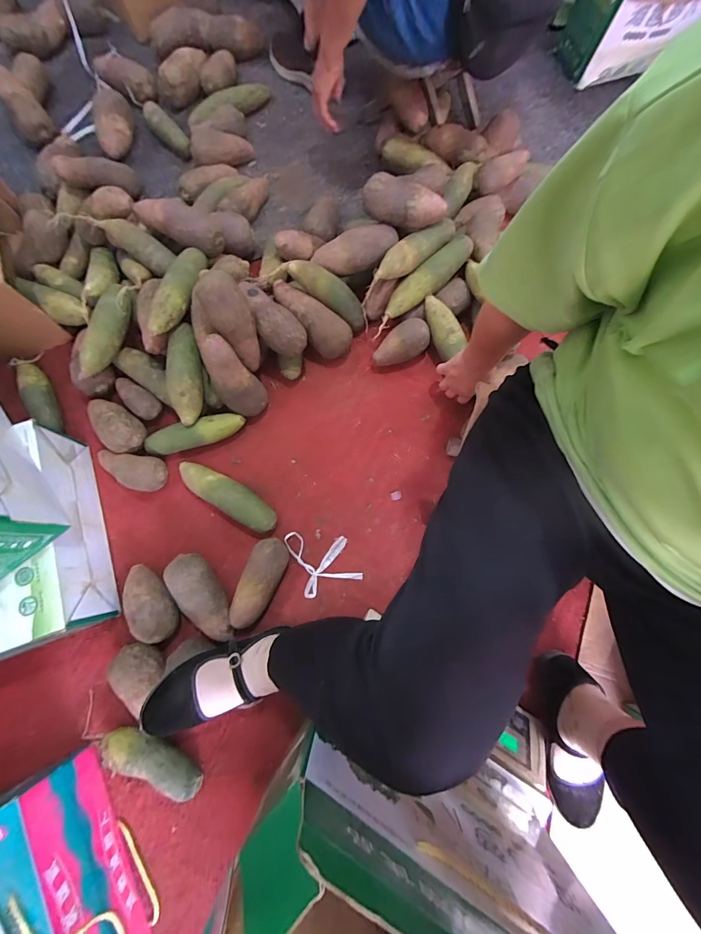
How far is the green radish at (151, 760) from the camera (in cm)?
56.7
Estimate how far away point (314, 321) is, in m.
0.663
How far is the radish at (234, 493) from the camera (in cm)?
66.3
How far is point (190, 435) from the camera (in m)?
0.663
